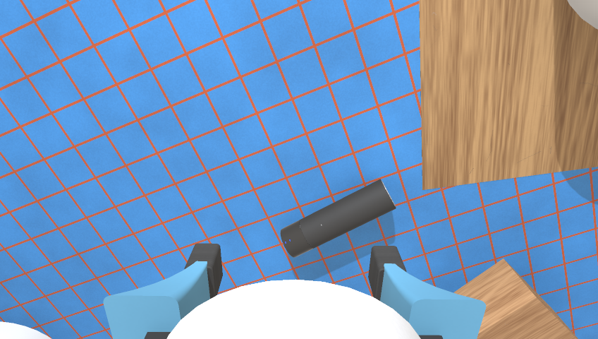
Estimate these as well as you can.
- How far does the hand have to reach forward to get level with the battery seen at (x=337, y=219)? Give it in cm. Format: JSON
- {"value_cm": 4.4}
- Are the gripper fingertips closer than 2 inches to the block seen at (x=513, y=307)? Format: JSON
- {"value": false}
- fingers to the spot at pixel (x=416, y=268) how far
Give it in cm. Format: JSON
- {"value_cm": 11.1}
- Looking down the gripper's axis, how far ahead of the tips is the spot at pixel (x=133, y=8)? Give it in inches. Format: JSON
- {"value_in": 2.5}
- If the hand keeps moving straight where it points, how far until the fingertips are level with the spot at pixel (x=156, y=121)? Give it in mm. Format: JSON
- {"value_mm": 61}
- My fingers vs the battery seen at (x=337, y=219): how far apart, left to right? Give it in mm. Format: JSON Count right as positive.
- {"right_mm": 22}
